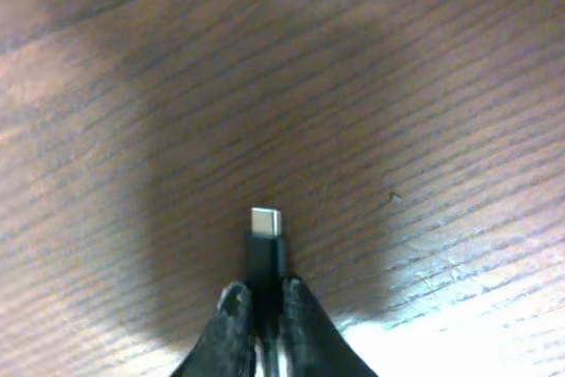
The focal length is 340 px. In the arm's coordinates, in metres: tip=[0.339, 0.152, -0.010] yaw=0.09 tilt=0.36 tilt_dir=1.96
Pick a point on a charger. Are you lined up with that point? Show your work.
Charger: pixel (266, 240)
Spot straight below the gripper: (259, 311)
Gap right in the image: about 0.002 m
Gap up in the image: about 0.020 m
Image right, in the arm's axes = (cos(yaw), sin(yaw)) = (cos(0.09), sin(0.09)) = (0.996, 0.090)
Image up, in the arm's axes = (-sin(yaw), cos(yaw)) = (-0.090, 0.996)
Move = gap right * image right + gap up * image up = 0.002 * (0.996, 0.090) + 0.020 * (-0.090, 0.996) = (0.000, 0.020) m
New position = tip + move = (0.339, 0.152) + (0.000, 0.020) = (0.339, 0.172) m
Distance to move = sqrt(0.000^2 + 0.020^2) = 0.02000 m
Lined up (within 0.02 m)? 0.02000 >= 0.02, so no
